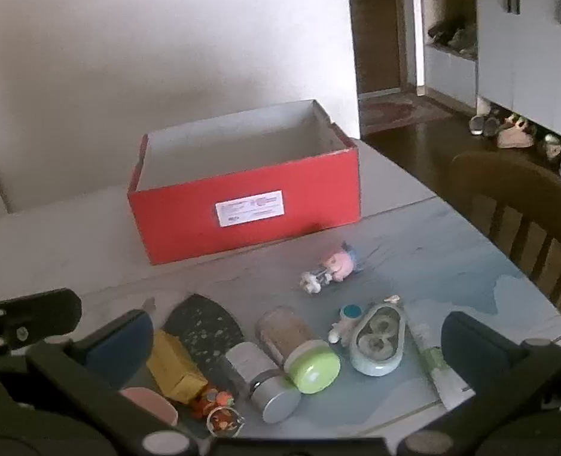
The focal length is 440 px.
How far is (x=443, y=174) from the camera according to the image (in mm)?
2153

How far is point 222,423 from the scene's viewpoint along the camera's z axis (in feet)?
1.126

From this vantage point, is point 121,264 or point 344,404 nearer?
point 344,404

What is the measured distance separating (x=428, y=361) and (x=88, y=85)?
125.7 centimetres

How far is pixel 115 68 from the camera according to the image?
4.053ft

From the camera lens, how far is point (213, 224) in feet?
1.760

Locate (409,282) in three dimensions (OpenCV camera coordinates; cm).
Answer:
(13.9, 5.9, 46.8)

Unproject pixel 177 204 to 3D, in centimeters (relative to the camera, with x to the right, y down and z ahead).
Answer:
(-12.0, -2.6, 51.1)

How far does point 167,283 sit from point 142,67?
96.1cm

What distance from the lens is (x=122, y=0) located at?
1133 mm

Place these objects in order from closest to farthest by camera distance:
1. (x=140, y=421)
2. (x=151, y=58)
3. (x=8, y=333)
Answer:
(x=140, y=421), (x=8, y=333), (x=151, y=58)

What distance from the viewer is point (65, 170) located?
134.5 cm

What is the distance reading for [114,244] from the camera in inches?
24.16

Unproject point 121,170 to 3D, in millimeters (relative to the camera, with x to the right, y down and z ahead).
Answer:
(-526, -187, 1403)

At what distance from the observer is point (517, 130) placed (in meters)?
2.200

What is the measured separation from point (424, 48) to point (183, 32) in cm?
223.2

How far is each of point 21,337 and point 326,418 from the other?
0.890 ft

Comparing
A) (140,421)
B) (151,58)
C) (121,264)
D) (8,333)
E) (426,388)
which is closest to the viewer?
(140,421)

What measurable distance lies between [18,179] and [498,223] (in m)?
1.399

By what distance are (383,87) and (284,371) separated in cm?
314.2

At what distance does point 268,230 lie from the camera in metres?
0.558

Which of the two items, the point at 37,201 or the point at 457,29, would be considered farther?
the point at 457,29

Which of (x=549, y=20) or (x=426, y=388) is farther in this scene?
(x=549, y=20)
